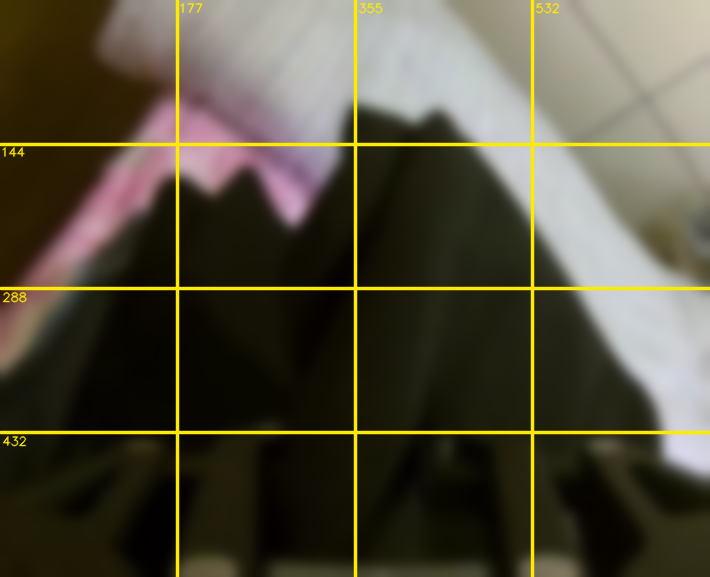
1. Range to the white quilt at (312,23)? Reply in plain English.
Relative to the camera, the white quilt at (312,23) sits at a depth of 64.0 cm.
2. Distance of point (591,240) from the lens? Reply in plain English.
Point (591,240) has a depth from the camera of 100.0 cm.
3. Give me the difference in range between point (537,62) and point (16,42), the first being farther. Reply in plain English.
Taking point (16,42) as the reference, point (537,62) is farther away by 92.8 cm.
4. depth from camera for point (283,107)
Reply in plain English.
The camera is separated from point (283,107) by 60.2 cm.
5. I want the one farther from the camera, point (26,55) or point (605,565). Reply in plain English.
As for point (26,55) and point (605,565), the farther away is point (26,55).
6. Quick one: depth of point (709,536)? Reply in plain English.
Point (709,536) lies at roughly 6.1 cm from the camera.
